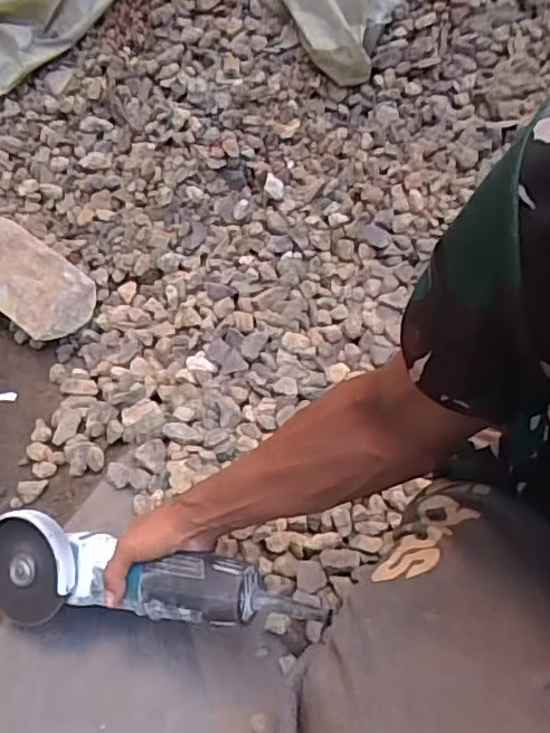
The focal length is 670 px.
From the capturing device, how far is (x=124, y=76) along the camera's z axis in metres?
1.06

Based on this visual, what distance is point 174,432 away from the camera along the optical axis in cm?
79.9

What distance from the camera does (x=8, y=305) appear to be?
37.31 inches

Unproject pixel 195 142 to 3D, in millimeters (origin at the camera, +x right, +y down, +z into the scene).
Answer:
(-119, -332, 989)

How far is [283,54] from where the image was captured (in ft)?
3.33

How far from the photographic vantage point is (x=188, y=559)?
60.4cm

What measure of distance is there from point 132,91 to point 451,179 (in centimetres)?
51.4

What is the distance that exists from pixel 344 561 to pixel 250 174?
22.52 inches

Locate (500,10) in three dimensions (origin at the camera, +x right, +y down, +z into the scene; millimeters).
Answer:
(350, -554, 1056)

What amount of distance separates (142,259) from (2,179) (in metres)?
0.28

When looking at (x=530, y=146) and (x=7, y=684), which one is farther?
(x=7, y=684)

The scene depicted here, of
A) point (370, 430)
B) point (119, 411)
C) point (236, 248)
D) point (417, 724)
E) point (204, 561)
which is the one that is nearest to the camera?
point (417, 724)

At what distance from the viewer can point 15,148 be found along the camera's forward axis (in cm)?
104.7

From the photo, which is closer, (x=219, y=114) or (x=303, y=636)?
(x=303, y=636)

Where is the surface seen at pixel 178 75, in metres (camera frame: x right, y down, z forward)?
(-0.151, -0.453, 1.039)

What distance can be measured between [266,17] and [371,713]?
1.05 metres

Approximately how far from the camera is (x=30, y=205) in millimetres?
1026

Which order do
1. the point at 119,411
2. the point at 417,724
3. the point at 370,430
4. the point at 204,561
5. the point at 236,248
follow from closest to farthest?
the point at 417,724, the point at 370,430, the point at 204,561, the point at 119,411, the point at 236,248

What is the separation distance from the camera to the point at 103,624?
26.09 inches

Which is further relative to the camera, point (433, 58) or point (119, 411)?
point (433, 58)

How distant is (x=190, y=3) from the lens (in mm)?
1073

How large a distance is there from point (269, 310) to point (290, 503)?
0.40 metres

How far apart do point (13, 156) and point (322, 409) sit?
0.79 metres
